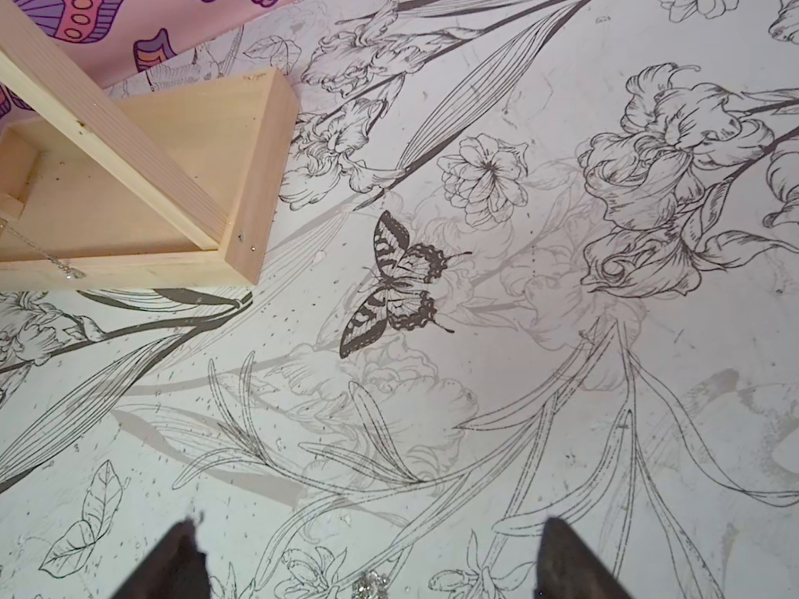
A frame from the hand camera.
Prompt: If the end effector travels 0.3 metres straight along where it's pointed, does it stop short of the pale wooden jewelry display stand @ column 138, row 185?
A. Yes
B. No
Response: B.

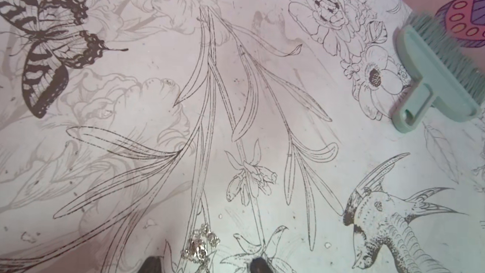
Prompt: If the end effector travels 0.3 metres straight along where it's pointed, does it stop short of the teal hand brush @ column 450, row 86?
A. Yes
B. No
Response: B.

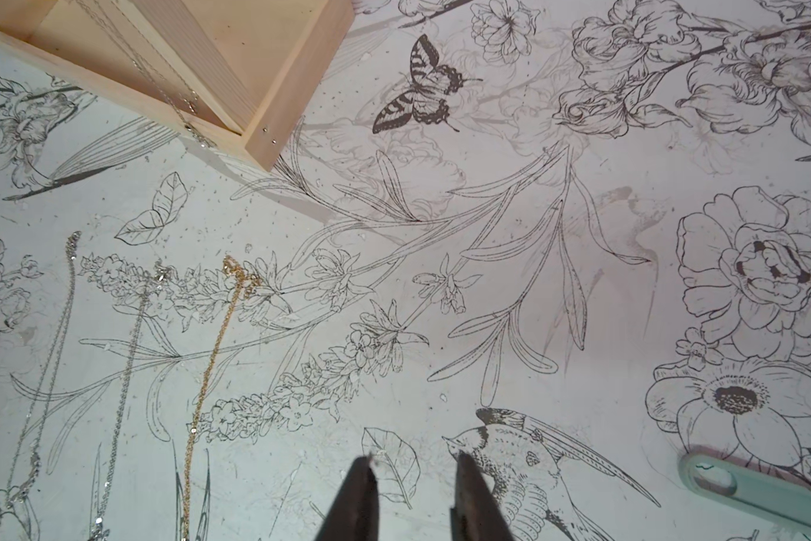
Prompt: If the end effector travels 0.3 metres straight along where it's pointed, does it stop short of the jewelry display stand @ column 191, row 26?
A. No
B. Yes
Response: A.

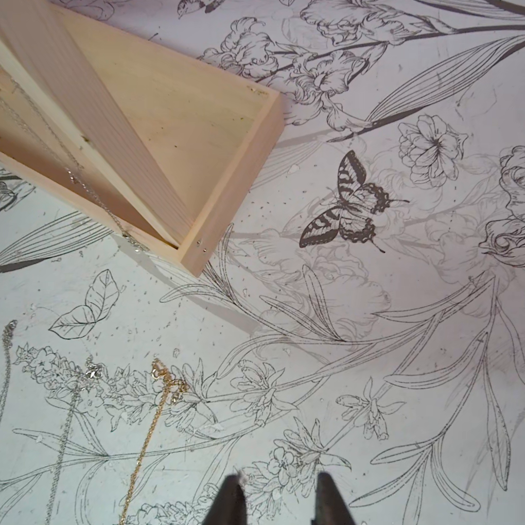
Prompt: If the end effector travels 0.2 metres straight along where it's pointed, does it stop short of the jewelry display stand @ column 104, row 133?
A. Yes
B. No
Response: B.

